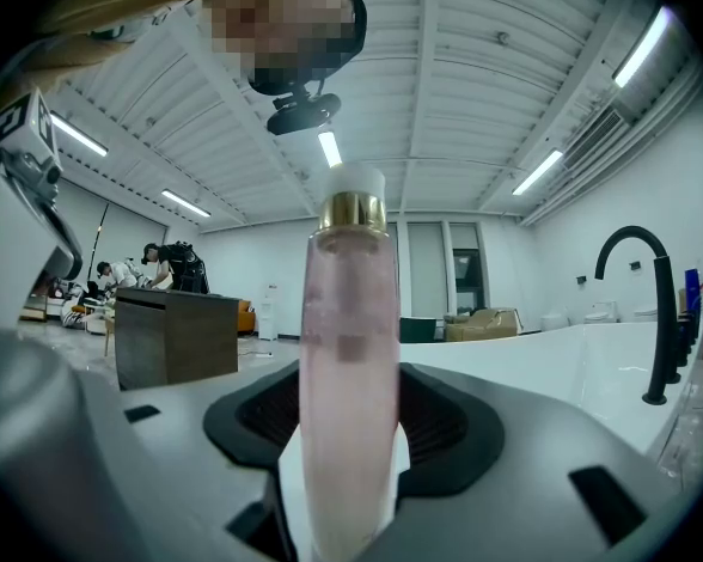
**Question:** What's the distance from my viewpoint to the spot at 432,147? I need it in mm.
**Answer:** Roughly 2065 mm from the viewpoint.

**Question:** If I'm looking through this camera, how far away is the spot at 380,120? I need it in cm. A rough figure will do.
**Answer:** Its depth is about 173 cm.

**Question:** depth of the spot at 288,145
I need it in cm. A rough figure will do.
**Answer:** Around 210 cm.

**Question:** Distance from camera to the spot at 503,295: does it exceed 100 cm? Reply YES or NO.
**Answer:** YES

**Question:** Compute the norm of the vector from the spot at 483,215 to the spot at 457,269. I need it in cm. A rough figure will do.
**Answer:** Roughly 143 cm.

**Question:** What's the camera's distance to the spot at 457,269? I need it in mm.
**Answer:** Its depth is about 3487 mm.

